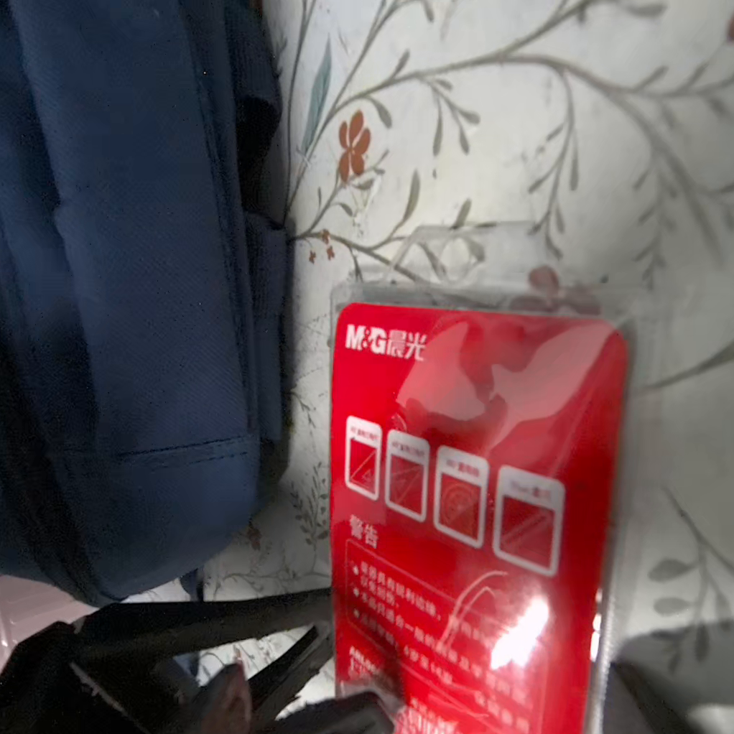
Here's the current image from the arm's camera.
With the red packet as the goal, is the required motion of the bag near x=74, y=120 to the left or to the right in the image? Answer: right
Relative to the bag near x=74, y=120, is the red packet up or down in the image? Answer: down
